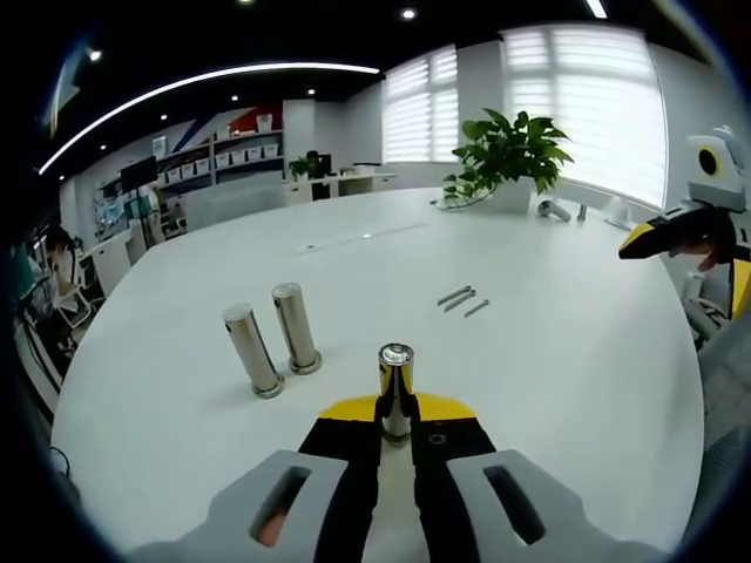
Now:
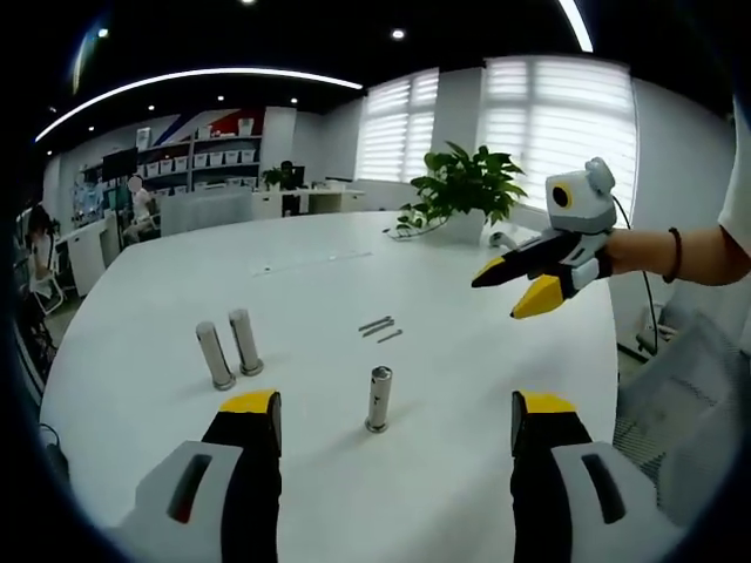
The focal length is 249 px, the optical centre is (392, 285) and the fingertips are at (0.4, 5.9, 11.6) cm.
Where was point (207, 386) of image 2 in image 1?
[245, 392]
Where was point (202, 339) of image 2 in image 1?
[233, 329]
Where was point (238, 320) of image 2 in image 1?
[287, 298]
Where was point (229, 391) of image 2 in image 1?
[278, 397]
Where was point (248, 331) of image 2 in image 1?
[300, 313]
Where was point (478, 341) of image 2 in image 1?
[569, 309]
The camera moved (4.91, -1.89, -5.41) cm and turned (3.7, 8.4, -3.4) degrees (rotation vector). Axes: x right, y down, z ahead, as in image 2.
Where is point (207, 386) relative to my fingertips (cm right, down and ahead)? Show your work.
In image 1: (245, 392)
Lens distortion: too large to triangulate
Depth by eye ≈ 17.5 cm
Right of the camera ≈ -17.9 cm
Down from the camera ≈ 9.8 cm
Offset = (right, down, depth) - fingertips = (-17.9, 9.8, 17.5) - (0.4, 5.9, 11.6) = (-18.3, 3.9, 5.9) cm
Would the fingertips close on that exact spot? no
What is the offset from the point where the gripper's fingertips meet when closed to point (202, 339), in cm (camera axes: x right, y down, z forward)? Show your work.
In image 1: (233, 329)
Lens distortion: too large to triangulate
Depth by eye ≈ 15.7 cm
Right of the camera ≈ -15.7 cm
Down from the camera ≈ 4.5 cm
Offset = (right, down, depth) - fingertips = (-15.7, 4.5, 15.7) - (0.4, 5.9, 11.6) = (-16.1, -1.4, 4.1) cm
Would the fingertips close on that exact spot? no
